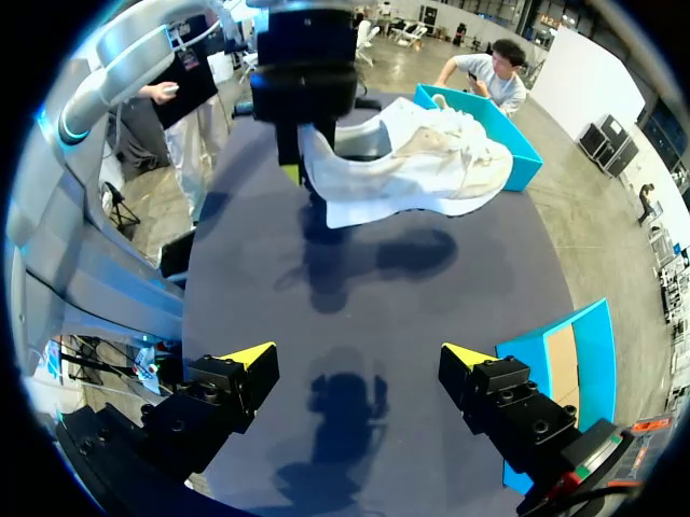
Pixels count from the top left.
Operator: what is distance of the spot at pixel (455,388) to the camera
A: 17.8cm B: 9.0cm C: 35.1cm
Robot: B
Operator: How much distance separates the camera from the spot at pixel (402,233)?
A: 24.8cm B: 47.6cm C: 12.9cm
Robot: B
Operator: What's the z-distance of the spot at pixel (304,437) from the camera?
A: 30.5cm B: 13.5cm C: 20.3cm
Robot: A
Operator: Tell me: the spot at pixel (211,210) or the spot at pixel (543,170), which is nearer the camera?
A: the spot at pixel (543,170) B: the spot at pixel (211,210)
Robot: B
